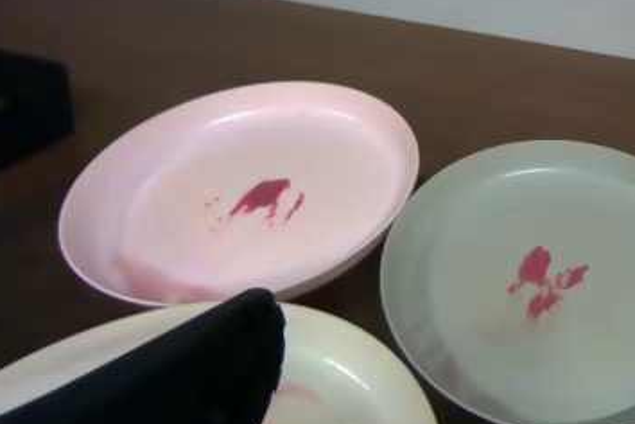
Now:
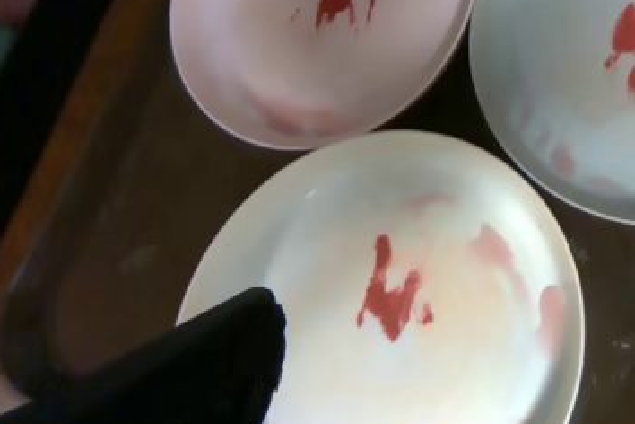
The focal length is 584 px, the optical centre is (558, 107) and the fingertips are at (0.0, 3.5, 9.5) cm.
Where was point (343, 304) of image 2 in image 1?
out of view
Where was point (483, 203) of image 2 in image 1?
[353, 401]
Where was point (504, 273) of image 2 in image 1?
out of view
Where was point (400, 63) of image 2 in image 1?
[306, 257]
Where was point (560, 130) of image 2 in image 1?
[453, 343]
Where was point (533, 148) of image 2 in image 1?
[422, 354]
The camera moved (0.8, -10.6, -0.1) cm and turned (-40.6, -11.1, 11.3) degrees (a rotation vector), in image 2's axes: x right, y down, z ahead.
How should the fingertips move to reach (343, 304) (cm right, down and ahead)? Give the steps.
Match in image 1: out of view, so can't triangulate
Depth by eye: about 27.9 cm
Right of the camera = (x - centre x) * depth / focal length = (343 - 558) * 27.9 / 584 = -10.3 cm
Down from the camera = (y - centre y) * depth / focal length = (304 - 107) * 27.9 / 584 = 9.4 cm
Offset = (right, down, depth) - fingertips = (-10.3, 9.4, 27.9) - (0.0, 3.5, 9.5) = (-10.3, 5.9, 18.4) cm
Between the fingers? no
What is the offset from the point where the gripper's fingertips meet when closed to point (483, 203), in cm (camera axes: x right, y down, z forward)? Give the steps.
Match in image 1: (353, 401)
Lens distortion: small
Without the rotation = (353, 401) rotated by (40.6, 11.1, -11.3) degrees = (504, -19)
Disparity in y = -19 - 203 = -222 px
Pixels from centre = -19 - 107 = -126 px
Depth = (focal length * move down - pixels from centre * move ahead) / disparity = (584 * (-10.6) - (-126) * (-0.1)) / (-222) = (-6190.4 - 12.6) / (-222) = -6203 / (-222) = 27.9 cm
Right of the camera = (x - centre x) * depth / focal length = (483 - 558) * 27.9 / 584 = -3.6 cm
Down from the camera = (y - centre y) * depth / focal length = (203 - 107) * 27.9 / 584 = 4.6 cm
Offset = (right, down, depth) - fingertips = (-3.6, 4.6, 27.9) - (0.0, 3.5, 9.5) = (-3.6, 1.1, 18.4) cm
Between the fingers? no
